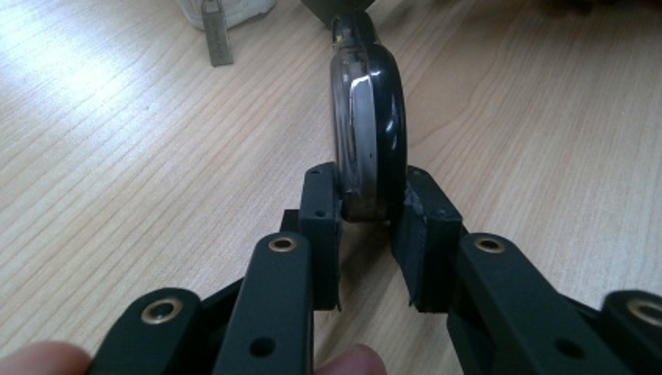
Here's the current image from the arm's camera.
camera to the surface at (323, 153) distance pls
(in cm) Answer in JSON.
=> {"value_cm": 12.6}
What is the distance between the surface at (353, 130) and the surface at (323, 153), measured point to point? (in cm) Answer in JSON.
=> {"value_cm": 5.2}
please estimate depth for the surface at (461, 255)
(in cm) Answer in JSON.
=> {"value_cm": 7.0}
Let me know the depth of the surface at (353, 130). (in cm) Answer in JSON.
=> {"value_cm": 7.5}
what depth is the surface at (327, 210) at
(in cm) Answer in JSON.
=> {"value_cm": 7.6}
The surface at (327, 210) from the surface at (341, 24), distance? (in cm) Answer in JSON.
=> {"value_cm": 5.5}
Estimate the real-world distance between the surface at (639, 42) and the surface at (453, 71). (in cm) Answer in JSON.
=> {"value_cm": 8.5}
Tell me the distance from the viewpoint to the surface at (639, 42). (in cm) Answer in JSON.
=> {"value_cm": 14.8}
